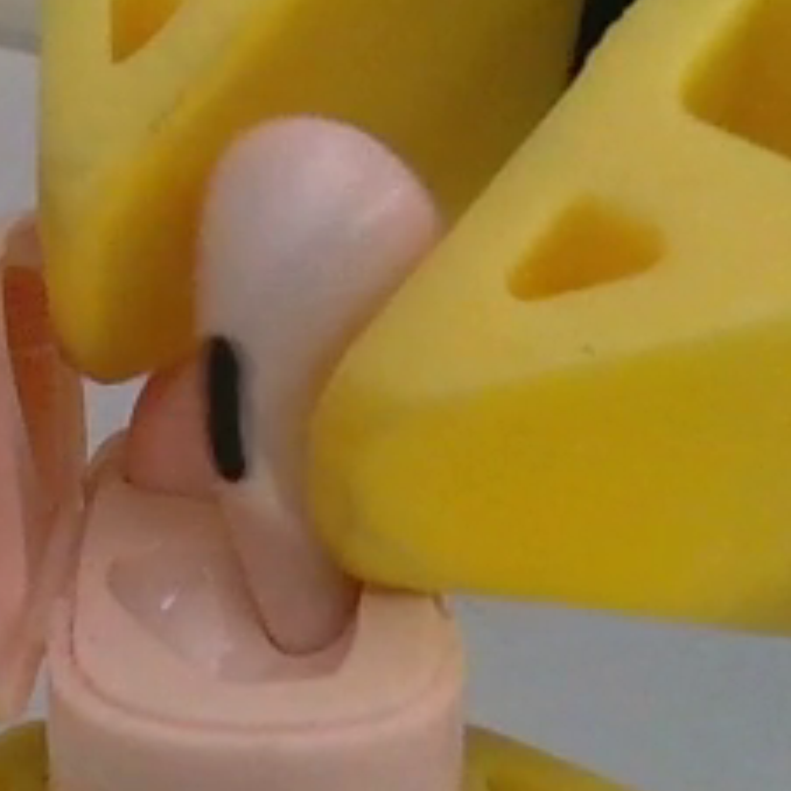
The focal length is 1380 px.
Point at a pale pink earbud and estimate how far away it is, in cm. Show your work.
Pixel: (320, 222)
Endpoints: (241, 566), (343, 126)
Size in pixels = √((343 - 241)² + (566 - 126)²) = 452 px
Real size ≈ 2.2 cm
Depth = focal length · real size / size in pixels = 1380 · 2.2 / 452 = 6.7 cm
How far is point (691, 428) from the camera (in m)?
0.060
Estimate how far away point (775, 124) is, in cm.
6.8
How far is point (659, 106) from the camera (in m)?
0.062
